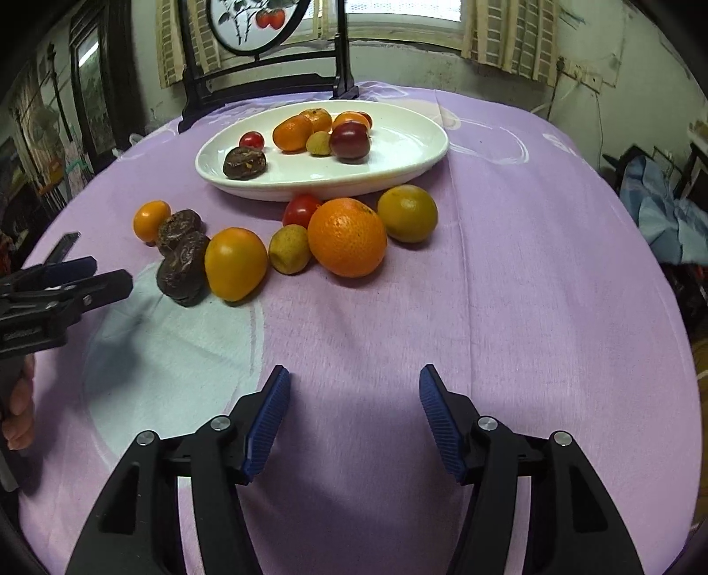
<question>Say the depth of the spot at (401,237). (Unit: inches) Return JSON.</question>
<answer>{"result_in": 6.5}</answer>
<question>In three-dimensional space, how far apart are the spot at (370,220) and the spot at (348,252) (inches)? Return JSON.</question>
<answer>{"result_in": 0.8}</answer>
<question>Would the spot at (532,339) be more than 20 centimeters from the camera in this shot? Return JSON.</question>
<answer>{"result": false}</answer>
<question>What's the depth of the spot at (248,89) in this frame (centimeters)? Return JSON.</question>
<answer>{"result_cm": 39.4}</answer>
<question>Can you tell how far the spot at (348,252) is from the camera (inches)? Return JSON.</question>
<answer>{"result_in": 5.3}</answer>
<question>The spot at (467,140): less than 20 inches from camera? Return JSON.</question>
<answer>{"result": true}</answer>
